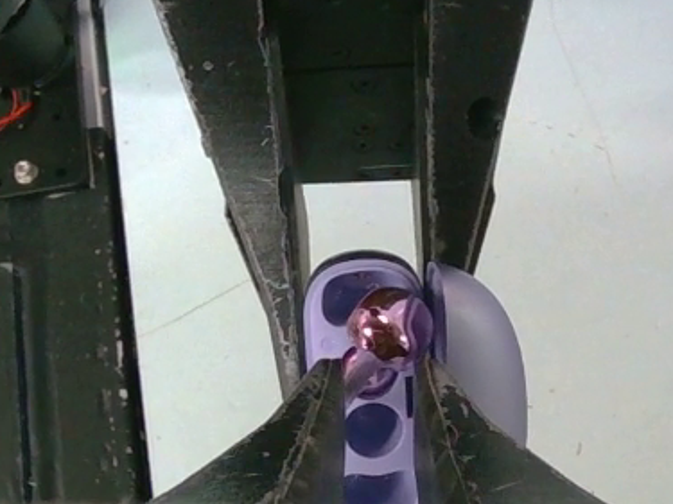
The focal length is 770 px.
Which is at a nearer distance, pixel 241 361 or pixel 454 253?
pixel 454 253

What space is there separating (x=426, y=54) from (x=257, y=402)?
0.32 metres

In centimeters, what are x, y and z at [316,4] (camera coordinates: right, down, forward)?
(-0.4, -5.3, 16.9)

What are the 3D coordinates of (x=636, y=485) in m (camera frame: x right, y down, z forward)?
(0.170, 0.132, 0.422)

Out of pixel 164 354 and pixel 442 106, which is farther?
pixel 164 354

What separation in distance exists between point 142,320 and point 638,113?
1.123 feet

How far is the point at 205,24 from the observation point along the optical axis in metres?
0.15

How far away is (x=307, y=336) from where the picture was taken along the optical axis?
0.547 ft

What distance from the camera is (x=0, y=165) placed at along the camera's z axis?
49.6 centimetres

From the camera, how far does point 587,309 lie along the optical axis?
1.502ft

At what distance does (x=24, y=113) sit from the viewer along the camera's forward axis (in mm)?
506

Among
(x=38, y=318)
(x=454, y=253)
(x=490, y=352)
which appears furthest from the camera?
(x=38, y=318)

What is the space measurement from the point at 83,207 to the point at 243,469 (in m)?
0.43

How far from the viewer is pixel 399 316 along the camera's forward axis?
0.513 ft

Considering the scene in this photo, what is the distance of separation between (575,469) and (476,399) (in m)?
0.31

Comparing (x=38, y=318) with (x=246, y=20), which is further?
(x=38, y=318)

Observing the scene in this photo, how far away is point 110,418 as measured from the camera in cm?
44.6

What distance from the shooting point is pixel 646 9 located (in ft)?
1.73

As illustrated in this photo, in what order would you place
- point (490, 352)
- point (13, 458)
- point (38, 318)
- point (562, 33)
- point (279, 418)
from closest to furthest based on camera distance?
point (279, 418) < point (490, 352) < point (13, 458) < point (38, 318) < point (562, 33)

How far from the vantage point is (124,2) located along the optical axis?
1.787ft

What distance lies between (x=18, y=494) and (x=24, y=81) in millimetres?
250

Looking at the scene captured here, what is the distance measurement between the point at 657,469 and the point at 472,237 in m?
0.32

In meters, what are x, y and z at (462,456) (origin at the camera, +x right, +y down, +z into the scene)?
(0.015, 0.025, 0.092)
